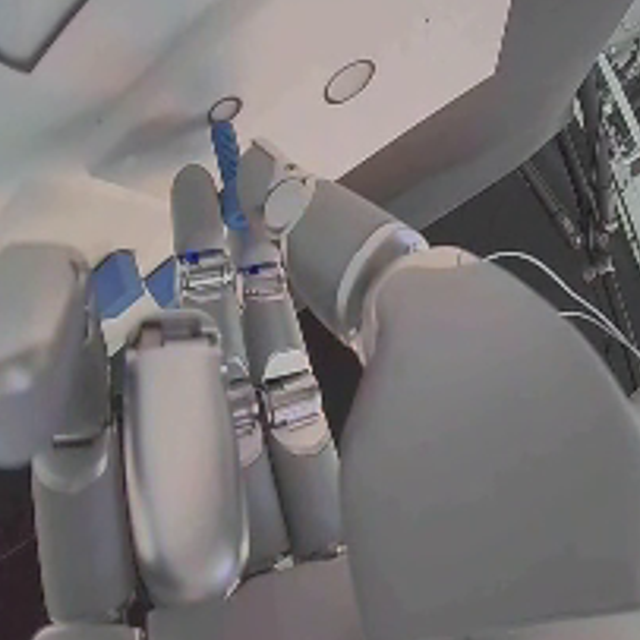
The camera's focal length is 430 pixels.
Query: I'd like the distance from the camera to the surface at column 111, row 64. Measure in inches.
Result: Roughly 3.7 inches.
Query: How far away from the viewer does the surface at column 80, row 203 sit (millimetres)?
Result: Roughly 132 millimetres.
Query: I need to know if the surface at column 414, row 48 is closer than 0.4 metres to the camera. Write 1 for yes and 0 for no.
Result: 1
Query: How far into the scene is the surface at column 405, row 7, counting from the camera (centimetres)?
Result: Roughly 13.4 centimetres.
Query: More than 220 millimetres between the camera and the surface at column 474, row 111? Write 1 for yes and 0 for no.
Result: 1
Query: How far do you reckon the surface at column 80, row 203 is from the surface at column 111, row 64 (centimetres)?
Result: Roughly 5.3 centimetres.
